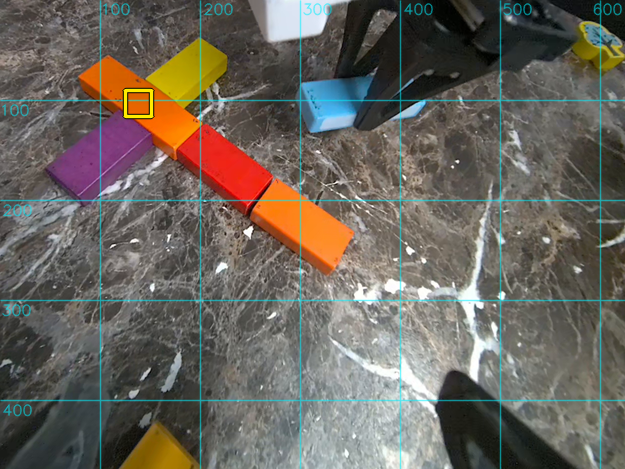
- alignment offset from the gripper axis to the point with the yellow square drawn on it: 3.5in left, then 1.4in up
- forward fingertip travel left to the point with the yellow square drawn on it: 6.8in
